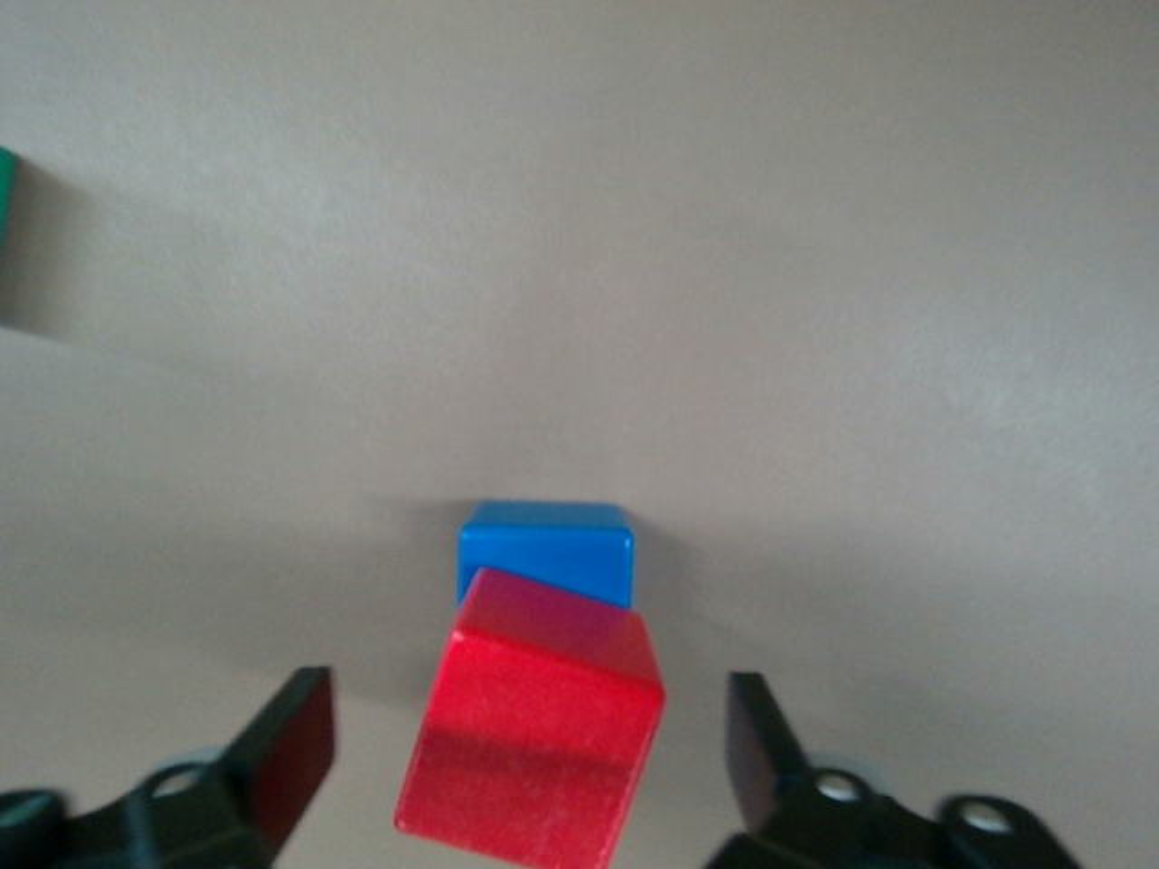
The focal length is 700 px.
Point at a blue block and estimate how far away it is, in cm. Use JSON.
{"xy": [544, 547], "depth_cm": 19.9}
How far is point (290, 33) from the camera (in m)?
0.23
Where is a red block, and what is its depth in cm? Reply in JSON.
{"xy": [533, 735], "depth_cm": 15.1}
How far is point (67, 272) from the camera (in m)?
0.23
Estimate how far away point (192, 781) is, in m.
0.11
